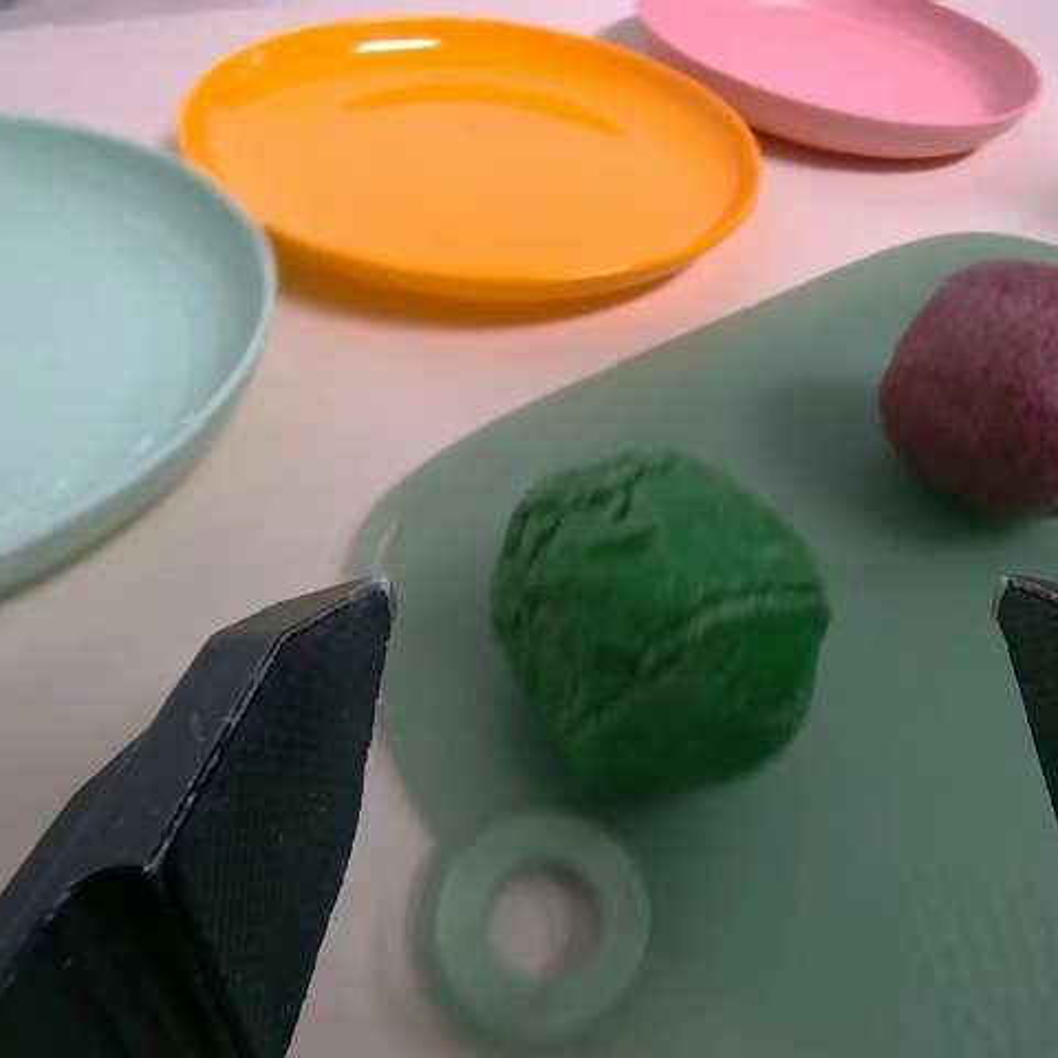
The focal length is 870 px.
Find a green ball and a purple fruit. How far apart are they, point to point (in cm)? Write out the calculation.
Green ball: at (657, 607), depth: about 12.9 cm
Purple fruit: at (1021, 384), depth: about 18.3 cm
Gap across the image: about 9.0 cm
Depth gap = 18.3 - 12.9 = 5.4 cm
Distance = sqrt(gap across the image^2 + depth gap^2) = sqrt(9.0^2 + 5.4^2) = 10.5 cm
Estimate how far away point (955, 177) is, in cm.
36.9
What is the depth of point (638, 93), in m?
0.357
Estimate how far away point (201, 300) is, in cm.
23.6
